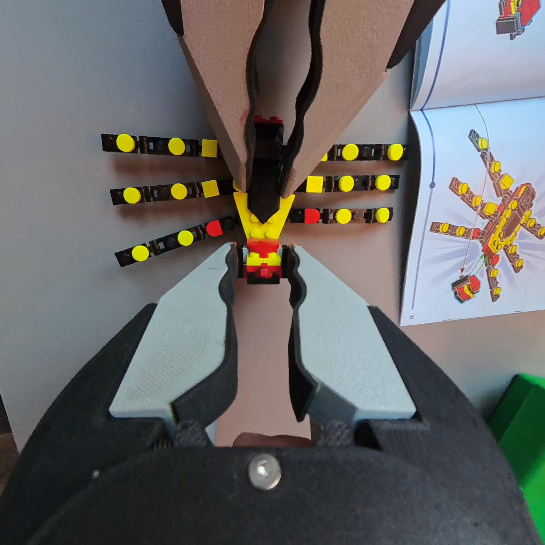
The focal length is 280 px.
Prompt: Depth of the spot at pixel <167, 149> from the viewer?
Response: 14.3 cm

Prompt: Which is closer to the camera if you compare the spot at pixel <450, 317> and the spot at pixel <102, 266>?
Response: The spot at pixel <102, 266>

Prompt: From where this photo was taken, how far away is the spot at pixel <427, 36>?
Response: 13.8 cm

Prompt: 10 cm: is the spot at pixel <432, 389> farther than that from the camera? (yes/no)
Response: No

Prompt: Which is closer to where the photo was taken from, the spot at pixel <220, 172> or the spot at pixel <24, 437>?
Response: The spot at pixel <220, 172>

